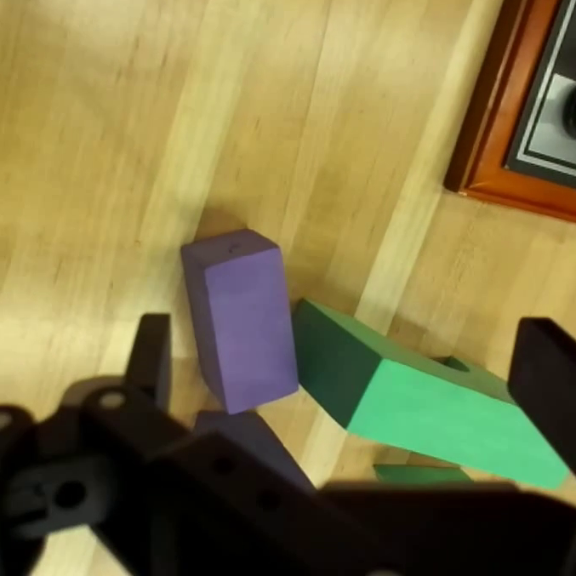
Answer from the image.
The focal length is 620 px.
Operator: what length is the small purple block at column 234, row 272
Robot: roughly 8.4 centimeters
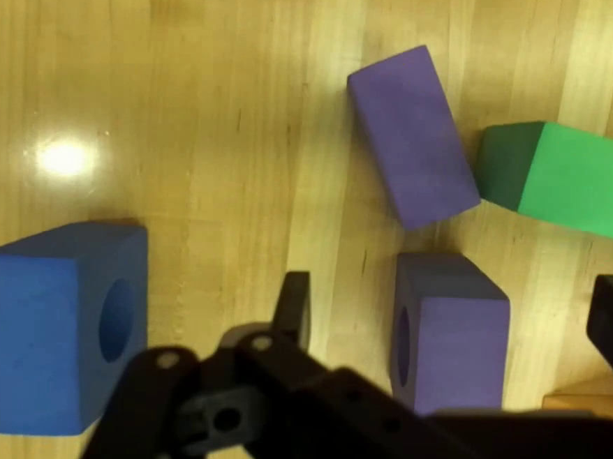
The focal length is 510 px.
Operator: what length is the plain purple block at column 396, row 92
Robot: roughly 7.7 centimeters
